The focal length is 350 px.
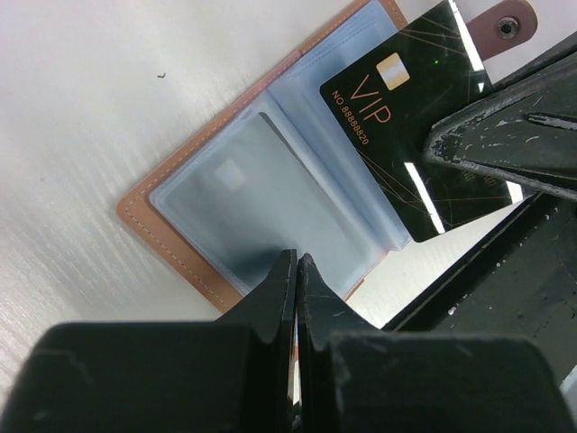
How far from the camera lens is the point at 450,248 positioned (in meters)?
0.205

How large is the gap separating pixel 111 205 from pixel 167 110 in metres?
0.042

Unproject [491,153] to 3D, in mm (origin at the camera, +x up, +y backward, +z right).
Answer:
(24, -132, 75)

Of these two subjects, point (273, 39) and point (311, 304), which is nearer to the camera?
point (311, 304)

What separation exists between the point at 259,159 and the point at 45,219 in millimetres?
80

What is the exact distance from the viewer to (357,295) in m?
0.180

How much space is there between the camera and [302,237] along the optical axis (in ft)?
0.506

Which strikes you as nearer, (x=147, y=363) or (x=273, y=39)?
(x=147, y=363)

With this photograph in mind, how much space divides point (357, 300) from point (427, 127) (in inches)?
3.57

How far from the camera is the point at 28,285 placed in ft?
0.398

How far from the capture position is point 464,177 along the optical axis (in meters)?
0.144

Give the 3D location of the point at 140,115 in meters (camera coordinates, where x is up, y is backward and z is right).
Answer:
(0.038, -0.131, -0.057)

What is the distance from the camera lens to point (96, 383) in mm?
31

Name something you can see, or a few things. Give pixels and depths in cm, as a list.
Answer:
- black credit card [401,135]: 14.1 cm

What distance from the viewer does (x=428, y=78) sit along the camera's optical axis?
0.128 metres

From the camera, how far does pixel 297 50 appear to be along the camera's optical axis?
153 millimetres

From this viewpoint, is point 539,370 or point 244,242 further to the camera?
point 244,242

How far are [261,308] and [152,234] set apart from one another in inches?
2.63
